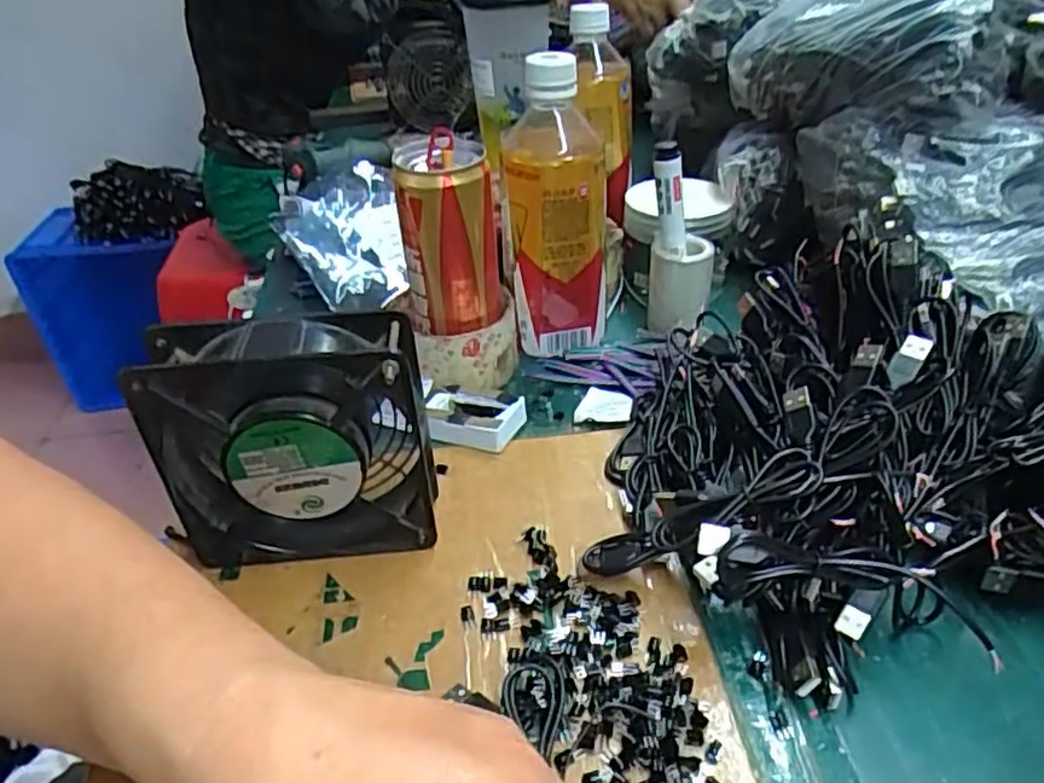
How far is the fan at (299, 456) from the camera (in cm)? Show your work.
Edge pixels: (139, 436), (430, 436)
Actual span ≈ 14.0 cm
Span in pixels = 430 - 139 = 291 px
Focal length ≈ 760 px
Distance from the camera = focal length * actual span / span in pixels = 760 * 14.0 / 291 = 36.6 cm
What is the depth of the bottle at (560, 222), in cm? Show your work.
Edge pixels: (545, 51), (564, 353)
Actual span ≈ 19.7 cm
Span in pixels = sqrt((564 - 545)^2 + (353 - 51)^2) = 303 px
Distance from the camera = focal length * actual span / span in pixels = 760 * 19.7 / 303 = 49.4 cm
